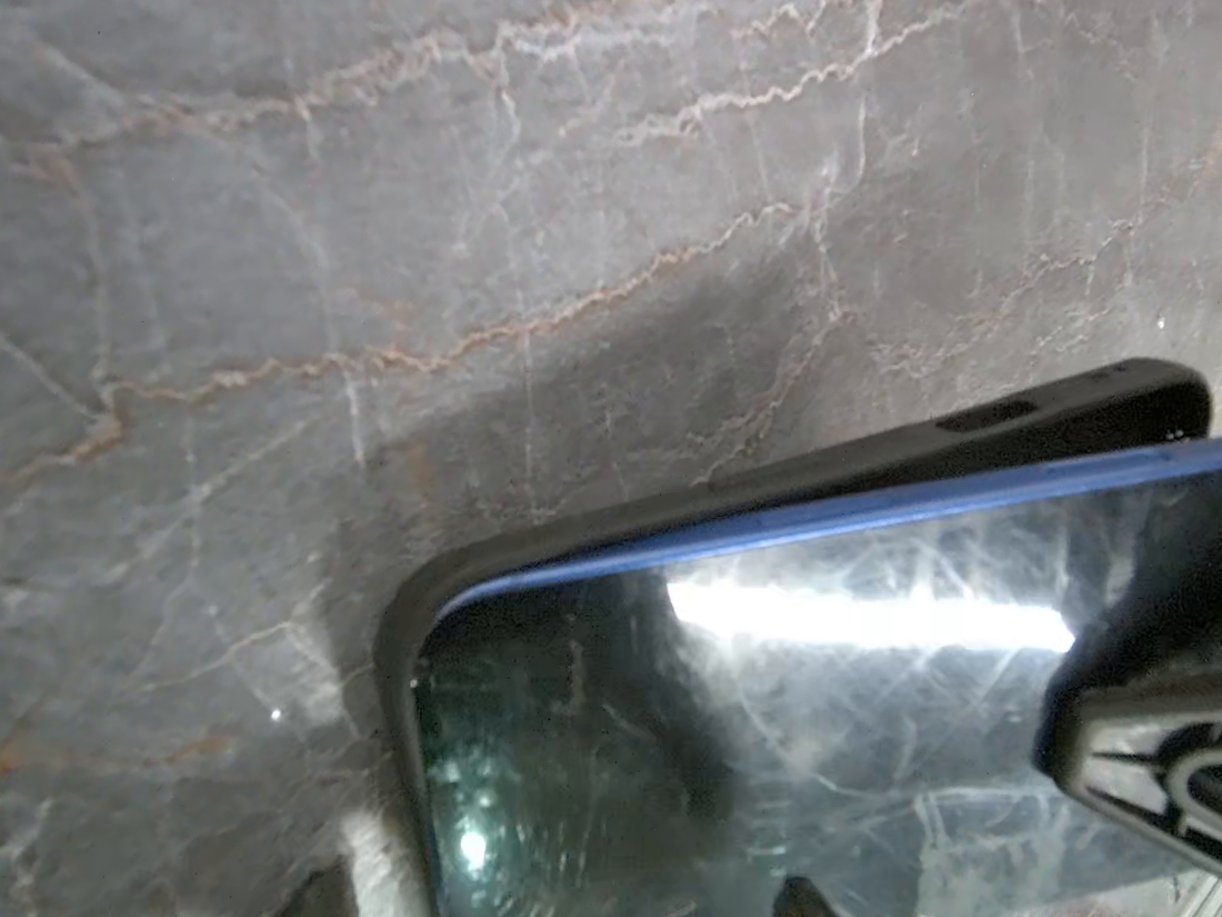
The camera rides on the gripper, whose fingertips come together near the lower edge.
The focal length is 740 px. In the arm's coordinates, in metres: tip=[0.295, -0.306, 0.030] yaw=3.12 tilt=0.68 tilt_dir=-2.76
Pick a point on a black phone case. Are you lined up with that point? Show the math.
Black phone case: at (1134, 402)
Going straight down, the gripper lands at: (536, 888)
Gap right in the picture ≈ 0.099 m
Gap up in the picture ≈ 0.055 m
Picture right, in the arm's axes = (cos(yaw), sin(yaw)) = (cos(3.12), sin(3.12)) = (-1.000, 0.022)
Picture up, in the arm's axes = (-sin(yaw), cos(yaw)) = (-0.022, -1.000)
Move = gap right × picture right + gap up × picture up = 0.099 × (-1.000, 0.022) + 0.055 × (-0.022, -1.000) = (-0.100, -0.053) m
Target = tip + move = (0.295, -0.306) + (-0.100, -0.053) = (0.195, -0.359) m
Distance to move = √((-0.100)² + (-0.053)²) = 0.113 m
Lined up (within 0.02 m)? 0.113 ≥ 0.02, so no
